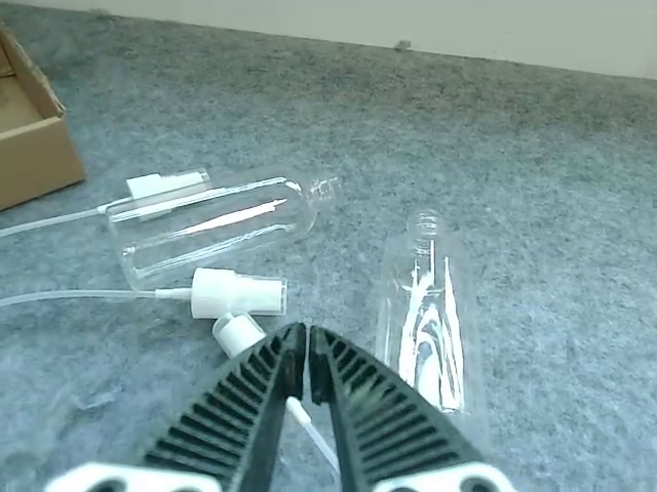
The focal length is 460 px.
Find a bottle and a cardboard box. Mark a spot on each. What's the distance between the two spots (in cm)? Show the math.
Bottle: pixel (427, 337), depth ≈ 21.2 cm
Cardboard box: pixel (39, 161), depth ≈ 23.9 cm
Difference in the image plane ≈ 21.3 cm
Depth difference = 23.9 − 21.2 = 2.7 cm
Total distance = √(difference in the image plane² + depth difference²) = √(21.3² + 2.7²) = 21.5 cm
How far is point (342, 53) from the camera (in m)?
0.39
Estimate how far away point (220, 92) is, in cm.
33.6
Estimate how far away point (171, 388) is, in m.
0.19
